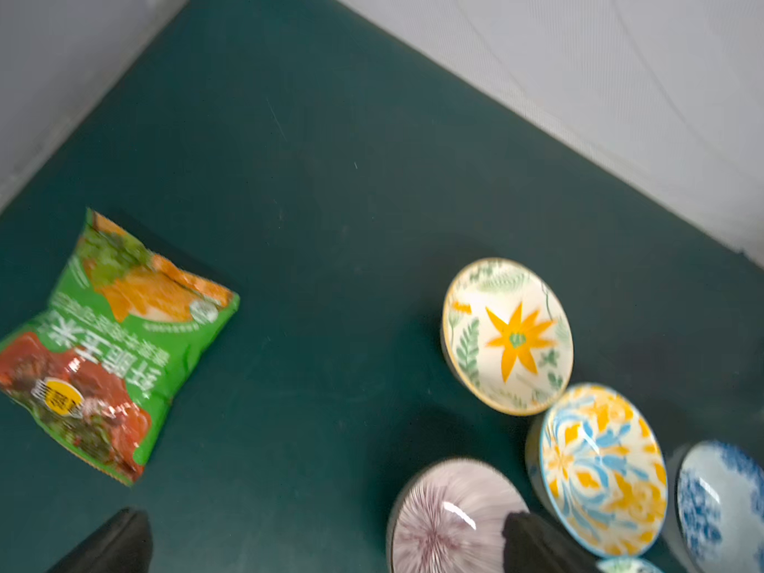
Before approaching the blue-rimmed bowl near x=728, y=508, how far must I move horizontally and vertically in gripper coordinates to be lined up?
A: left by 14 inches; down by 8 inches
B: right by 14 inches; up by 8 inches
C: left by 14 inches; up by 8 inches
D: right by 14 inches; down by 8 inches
D
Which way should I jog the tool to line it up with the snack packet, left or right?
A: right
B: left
B
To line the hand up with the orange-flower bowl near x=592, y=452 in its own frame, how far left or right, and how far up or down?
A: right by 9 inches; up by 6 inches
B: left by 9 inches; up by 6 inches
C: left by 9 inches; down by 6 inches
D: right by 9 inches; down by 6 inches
D
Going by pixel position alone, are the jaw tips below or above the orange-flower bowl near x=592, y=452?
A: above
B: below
B
